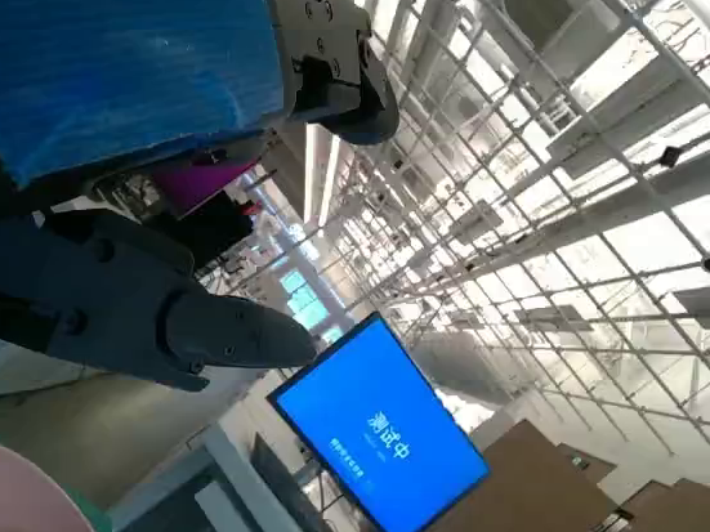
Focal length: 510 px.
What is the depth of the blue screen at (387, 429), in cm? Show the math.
True size ≈ 30.8 cm
Edge pixels: (331, 475), (435, 392)
Apparent size = √((435 − 331)² + (475 − 392)²) = 133 px
Depth = focal length × true size / apparent size = 510 × 30.8 / 133 = 118.1 cm
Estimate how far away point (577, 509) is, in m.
2.80
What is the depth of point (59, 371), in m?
1.91
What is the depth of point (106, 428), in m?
2.10
